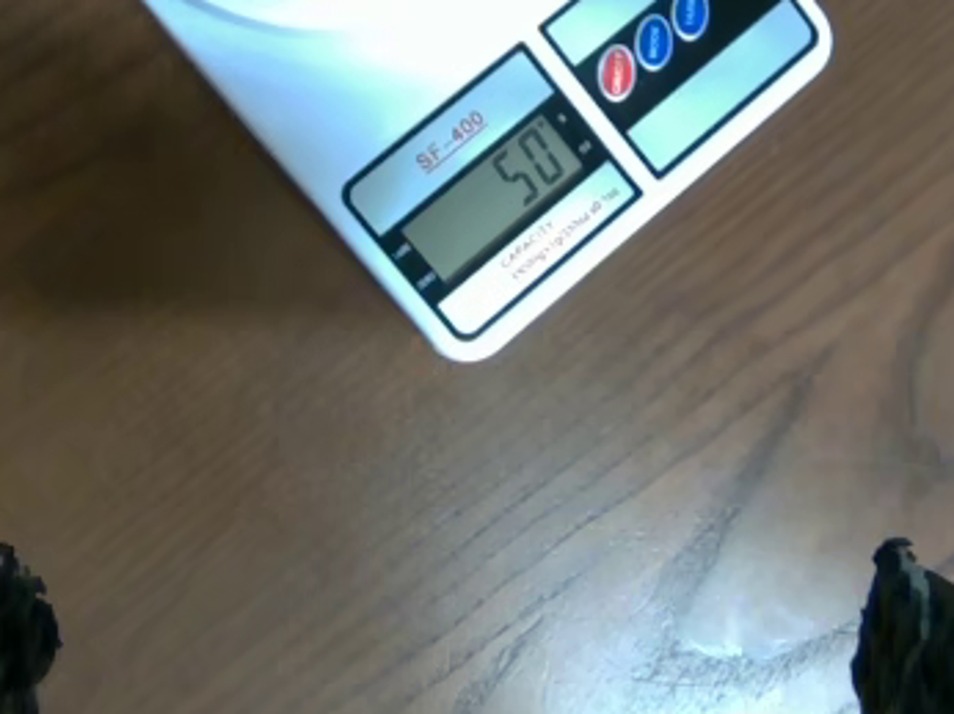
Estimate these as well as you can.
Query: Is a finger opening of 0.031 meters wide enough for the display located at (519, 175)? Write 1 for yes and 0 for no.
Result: 1
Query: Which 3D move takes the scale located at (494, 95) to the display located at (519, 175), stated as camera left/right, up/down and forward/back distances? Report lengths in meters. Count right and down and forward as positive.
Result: +0.007, +0.022, +0.001
